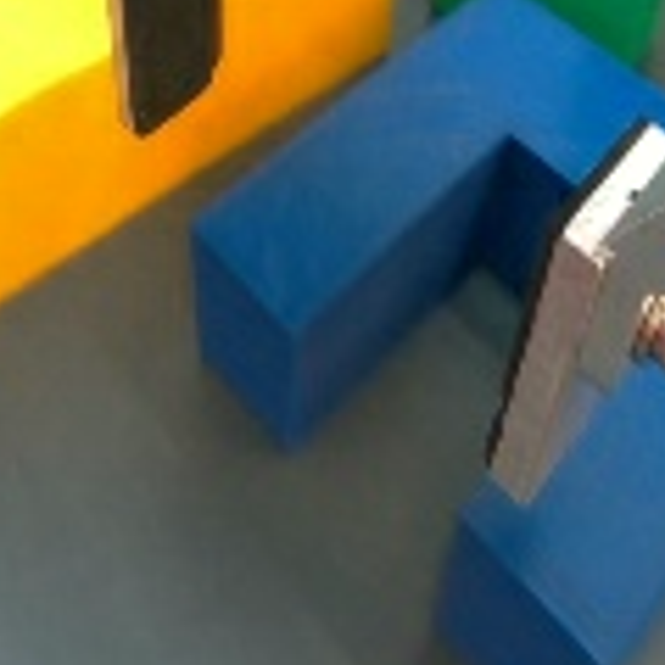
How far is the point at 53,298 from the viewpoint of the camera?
203mm

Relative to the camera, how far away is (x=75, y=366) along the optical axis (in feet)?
0.634

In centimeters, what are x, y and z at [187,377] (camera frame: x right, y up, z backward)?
(-3.2, -0.8, -19.4)

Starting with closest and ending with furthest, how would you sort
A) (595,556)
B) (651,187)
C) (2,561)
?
(651,187) < (595,556) < (2,561)

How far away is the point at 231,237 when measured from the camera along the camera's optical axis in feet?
0.571

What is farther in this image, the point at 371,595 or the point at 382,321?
the point at 382,321

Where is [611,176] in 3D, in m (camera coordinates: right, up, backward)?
(0.036, 0.015, -0.116)

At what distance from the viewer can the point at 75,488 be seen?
17.7 cm

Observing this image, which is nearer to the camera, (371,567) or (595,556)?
(595,556)

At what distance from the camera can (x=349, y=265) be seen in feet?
0.564

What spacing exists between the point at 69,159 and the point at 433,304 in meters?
0.087

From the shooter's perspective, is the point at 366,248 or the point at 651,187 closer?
the point at 651,187

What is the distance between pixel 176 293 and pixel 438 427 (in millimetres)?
66

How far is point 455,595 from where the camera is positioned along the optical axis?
0.514 feet

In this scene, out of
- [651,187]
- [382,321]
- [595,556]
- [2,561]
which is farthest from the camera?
[382,321]

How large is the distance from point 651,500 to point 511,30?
9.9cm

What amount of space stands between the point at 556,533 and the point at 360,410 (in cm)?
5.8

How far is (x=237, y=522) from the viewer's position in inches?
6.91

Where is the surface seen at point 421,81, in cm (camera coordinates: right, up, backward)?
(2.0, 4.2, -20.2)

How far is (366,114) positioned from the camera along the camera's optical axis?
0.196 metres

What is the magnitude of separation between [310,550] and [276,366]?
28 millimetres

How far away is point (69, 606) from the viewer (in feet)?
0.536

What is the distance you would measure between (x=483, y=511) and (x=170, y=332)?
0.085 meters
